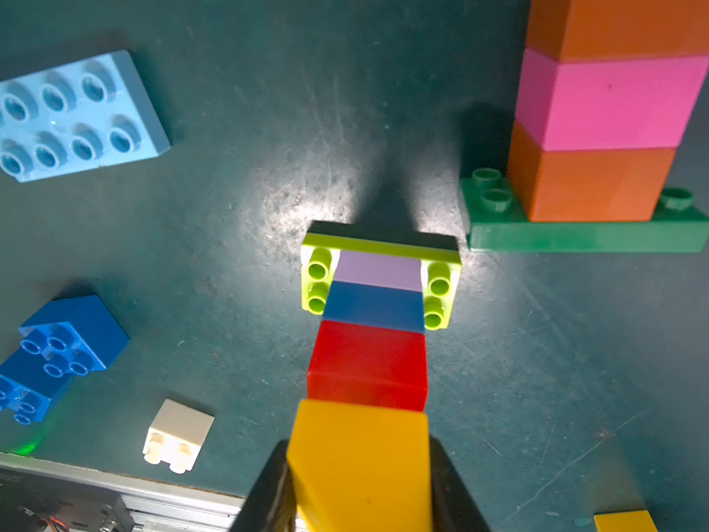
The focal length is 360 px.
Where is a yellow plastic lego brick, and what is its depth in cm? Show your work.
Location: (359, 449)
Opposite edges: (296, 495), (429, 489)
Apparent span = sqrt((429 - 296)^2 + (495 - 489)^2) = 133 px
True span: about 2.8 cm
Distance = focal length * true span / apparent span = 360 * 2.8 / 133 = 7.6 cm
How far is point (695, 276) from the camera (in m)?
0.14
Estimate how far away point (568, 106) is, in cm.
8.6
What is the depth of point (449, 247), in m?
0.13
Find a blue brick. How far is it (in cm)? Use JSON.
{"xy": [67, 119], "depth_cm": 12.8}
